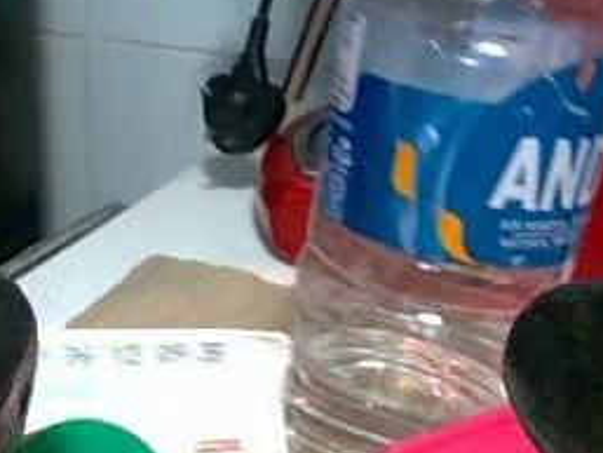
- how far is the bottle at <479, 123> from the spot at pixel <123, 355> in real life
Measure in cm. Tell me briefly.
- Estimated: 8.0cm.
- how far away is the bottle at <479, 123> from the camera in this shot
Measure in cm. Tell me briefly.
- 18.0cm, roughly.
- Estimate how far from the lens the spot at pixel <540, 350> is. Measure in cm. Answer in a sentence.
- The camera is 10.0cm from the spot at pixel <540, 350>.
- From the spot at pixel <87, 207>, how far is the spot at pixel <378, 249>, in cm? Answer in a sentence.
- My estimate is 54.0cm.
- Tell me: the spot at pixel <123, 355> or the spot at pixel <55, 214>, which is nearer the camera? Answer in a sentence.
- That would be the spot at pixel <123, 355>.
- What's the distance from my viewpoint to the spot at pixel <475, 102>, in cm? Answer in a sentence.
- The depth is 17.9cm.
